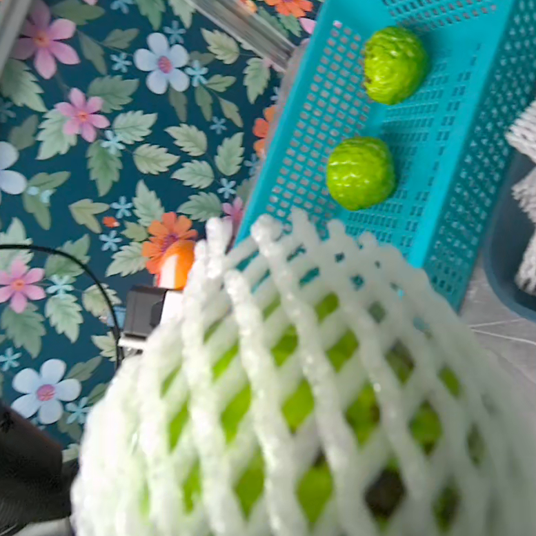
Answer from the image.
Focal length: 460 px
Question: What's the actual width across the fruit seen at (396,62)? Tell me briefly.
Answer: Just about 6.8 cm.

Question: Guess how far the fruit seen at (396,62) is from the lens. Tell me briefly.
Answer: The fruit seen at (396,62) sits about 48.2 cm away.

